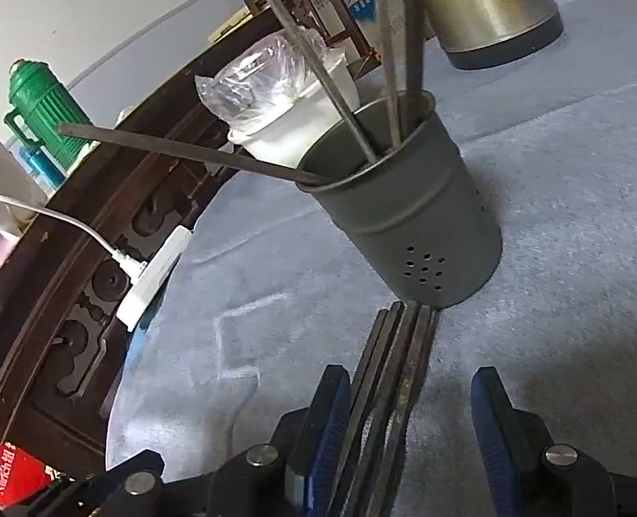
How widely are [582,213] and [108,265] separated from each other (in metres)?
0.57

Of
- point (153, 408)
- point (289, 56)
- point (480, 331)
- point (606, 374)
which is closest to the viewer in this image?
point (606, 374)

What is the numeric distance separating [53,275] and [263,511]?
0.55 meters

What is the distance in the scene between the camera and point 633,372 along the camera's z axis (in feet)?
0.44

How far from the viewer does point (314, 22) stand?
1.50 meters

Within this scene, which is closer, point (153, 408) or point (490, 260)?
point (490, 260)

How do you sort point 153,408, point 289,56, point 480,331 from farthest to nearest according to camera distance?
point 289,56 → point 153,408 → point 480,331

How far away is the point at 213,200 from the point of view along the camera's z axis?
2.081 feet

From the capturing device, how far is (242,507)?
6.4cm

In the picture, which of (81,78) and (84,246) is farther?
(81,78)

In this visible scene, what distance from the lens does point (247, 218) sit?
0.52 m

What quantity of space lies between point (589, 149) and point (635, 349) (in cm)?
16.0

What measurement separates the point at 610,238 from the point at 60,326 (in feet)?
1.97

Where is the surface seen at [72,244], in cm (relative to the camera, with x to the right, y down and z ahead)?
(-34.4, -2.1, 50.8)

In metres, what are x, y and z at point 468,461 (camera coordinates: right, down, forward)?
(0.063, 0.090, 0.160)

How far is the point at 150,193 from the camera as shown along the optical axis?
606 mm

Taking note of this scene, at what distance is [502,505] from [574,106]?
1.059 ft

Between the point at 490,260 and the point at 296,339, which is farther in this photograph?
the point at 296,339

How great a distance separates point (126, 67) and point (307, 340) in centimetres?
183.3

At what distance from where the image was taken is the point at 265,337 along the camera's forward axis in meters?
0.32

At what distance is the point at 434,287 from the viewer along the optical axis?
218mm

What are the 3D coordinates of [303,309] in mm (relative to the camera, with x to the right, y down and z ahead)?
(-12, 39, 316)

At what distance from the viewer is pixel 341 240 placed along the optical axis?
1.142ft
